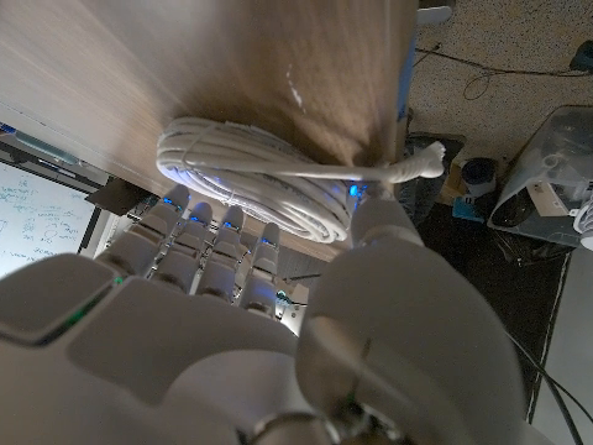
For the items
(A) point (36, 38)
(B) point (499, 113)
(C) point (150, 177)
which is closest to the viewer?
(A) point (36, 38)

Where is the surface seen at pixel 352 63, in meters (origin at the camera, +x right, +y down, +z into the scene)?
(0.016, -0.043, 0.084)

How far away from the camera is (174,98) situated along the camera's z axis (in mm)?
143

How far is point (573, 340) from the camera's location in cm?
178.9

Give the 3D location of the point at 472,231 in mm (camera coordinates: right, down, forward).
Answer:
(1198, 62, 2054)

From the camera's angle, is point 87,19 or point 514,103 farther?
point 514,103

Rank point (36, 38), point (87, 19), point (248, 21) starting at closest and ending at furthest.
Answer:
point (248, 21), point (87, 19), point (36, 38)

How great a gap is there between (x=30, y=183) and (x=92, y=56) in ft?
7.342

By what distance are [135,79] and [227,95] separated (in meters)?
0.057

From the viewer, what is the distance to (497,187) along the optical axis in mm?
1750

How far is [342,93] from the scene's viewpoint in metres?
0.098

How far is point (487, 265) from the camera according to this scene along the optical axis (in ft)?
6.599

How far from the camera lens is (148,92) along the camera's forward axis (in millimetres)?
146

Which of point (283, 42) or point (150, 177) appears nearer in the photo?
point (283, 42)

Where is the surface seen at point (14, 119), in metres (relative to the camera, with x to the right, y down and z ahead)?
(-0.458, -0.155, 0.397)

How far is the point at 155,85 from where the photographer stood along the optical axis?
5.36 inches

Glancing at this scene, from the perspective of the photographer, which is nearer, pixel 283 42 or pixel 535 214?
pixel 283 42

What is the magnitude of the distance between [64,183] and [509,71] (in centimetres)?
257.5

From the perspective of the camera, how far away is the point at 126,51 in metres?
0.113

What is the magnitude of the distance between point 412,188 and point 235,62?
165.2cm

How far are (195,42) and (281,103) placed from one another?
0.038m

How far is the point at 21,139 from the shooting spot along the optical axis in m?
0.579

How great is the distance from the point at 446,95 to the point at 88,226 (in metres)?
2.500
